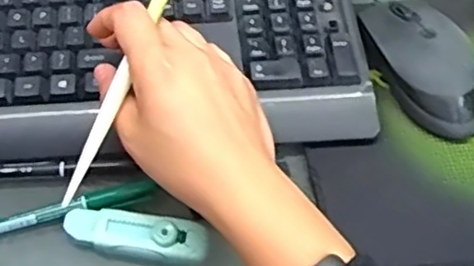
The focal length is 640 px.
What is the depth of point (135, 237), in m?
0.38
